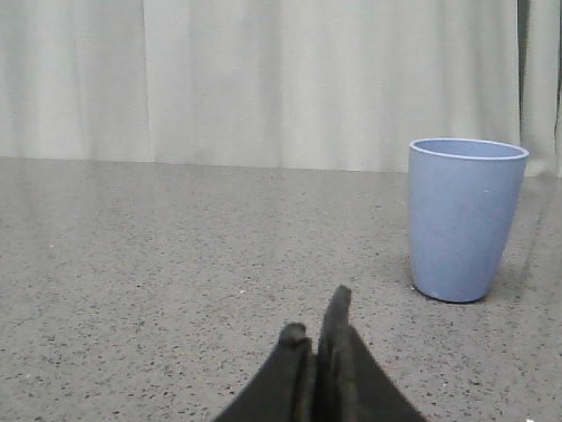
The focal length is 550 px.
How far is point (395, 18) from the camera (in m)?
0.72
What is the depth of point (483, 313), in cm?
37.5
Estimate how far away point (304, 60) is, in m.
0.74
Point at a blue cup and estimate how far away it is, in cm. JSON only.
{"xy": [464, 180], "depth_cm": 34.6}
